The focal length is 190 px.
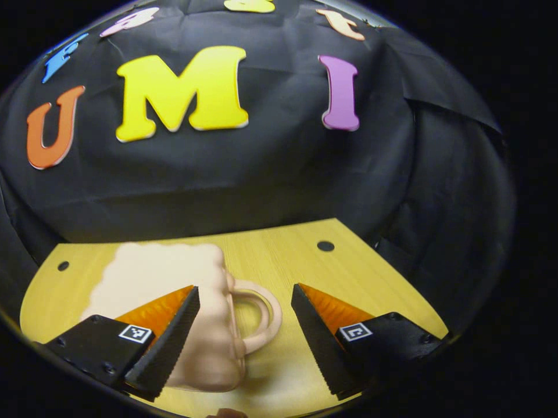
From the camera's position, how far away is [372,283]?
0.39 metres

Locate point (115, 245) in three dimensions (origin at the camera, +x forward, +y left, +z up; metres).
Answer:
(0.392, 0.497, -0.131)

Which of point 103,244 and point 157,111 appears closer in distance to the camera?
point 157,111

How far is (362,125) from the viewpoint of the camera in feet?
1.58

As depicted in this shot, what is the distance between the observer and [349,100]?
1.400ft

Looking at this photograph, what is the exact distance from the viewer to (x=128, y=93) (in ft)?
0.78

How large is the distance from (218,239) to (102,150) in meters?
0.44

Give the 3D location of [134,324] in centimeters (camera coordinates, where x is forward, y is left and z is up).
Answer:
(5.8, 7.6, -7.5)

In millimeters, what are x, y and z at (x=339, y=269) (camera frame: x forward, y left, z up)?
(437, -161, -175)

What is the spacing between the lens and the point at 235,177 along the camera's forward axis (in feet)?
1.43

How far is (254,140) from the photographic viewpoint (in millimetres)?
410

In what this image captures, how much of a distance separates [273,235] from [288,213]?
0.291 feet

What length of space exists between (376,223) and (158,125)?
2.689 feet

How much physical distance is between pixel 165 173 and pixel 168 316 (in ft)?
1.30

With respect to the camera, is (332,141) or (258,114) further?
(332,141)

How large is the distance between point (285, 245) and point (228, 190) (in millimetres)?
231

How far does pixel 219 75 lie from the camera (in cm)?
30.5

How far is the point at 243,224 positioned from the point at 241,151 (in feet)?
0.76

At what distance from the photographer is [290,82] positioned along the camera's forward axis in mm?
364

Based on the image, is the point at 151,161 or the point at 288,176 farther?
the point at 288,176

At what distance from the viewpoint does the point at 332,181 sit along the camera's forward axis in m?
0.54
